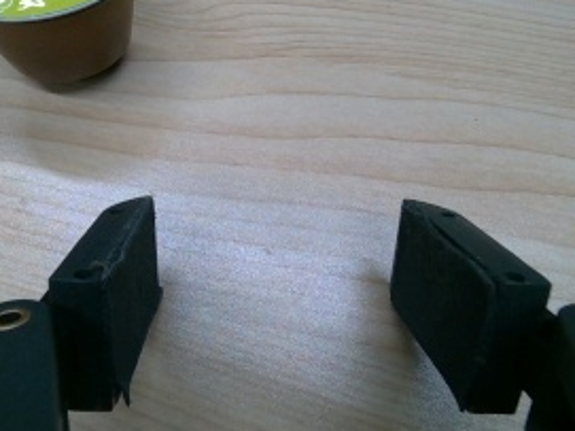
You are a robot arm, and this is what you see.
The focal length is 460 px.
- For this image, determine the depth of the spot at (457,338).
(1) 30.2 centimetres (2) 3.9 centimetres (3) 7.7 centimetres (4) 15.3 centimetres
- (3) 7.7 centimetres
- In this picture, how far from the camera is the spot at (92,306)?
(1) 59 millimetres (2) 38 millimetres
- (1) 59 millimetres
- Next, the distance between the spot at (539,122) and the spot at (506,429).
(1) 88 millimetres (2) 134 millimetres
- (1) 88 millimetres
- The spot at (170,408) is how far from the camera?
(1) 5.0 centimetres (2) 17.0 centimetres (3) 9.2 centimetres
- (3) 9.2 centimetres
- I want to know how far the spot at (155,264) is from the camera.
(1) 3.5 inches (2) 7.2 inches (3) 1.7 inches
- (1) 3.5 inches
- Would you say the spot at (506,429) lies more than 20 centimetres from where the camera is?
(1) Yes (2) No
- (2) No
